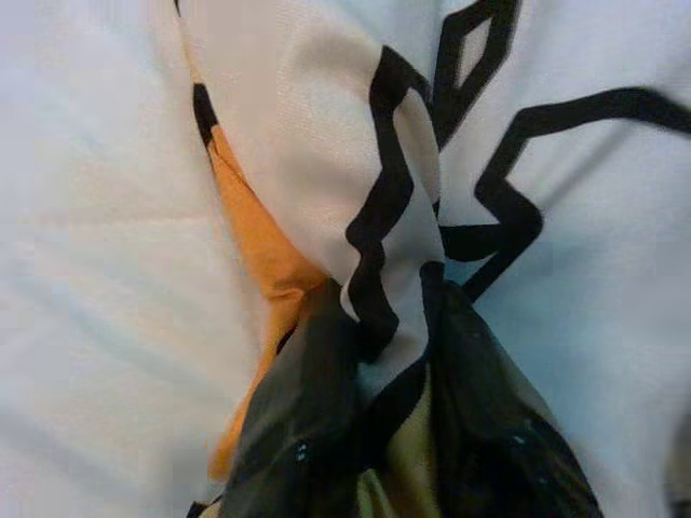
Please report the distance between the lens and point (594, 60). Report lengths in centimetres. Estimated at 8 cm.
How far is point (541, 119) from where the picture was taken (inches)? 3 in or so.
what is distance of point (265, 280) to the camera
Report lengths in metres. Point (265, 280) sits about 0.09 m away.
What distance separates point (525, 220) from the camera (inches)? About 4 in.
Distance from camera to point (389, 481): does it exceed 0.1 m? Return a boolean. false
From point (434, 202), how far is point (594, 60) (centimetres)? Close to 4 cm.
